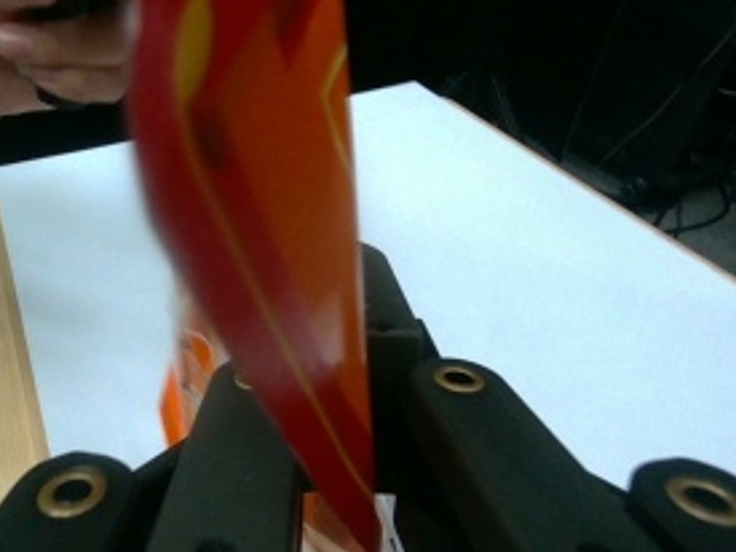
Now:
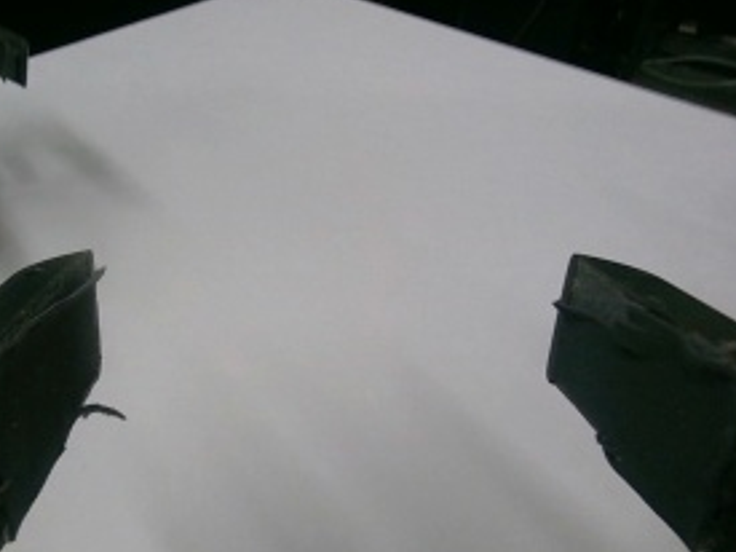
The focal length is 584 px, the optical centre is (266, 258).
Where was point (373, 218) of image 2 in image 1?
hidden
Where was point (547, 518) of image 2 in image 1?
out of view
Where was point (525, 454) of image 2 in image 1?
out of view
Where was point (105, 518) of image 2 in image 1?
out of view
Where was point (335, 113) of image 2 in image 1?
[453, 261]
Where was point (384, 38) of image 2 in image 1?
[506, 180]
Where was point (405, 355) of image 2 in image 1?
hidden
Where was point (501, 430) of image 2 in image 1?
out of view
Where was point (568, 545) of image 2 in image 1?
out of view
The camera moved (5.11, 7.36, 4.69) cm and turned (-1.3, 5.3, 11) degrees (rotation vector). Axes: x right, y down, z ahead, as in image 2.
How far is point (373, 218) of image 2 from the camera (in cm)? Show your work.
In image 1: hidden, so can't triangulate
Depth ≈ 33.2 cm
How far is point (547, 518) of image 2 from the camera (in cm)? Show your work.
In image 1: out of view, so can't triangulate
Depth ≈ 20.2 cm
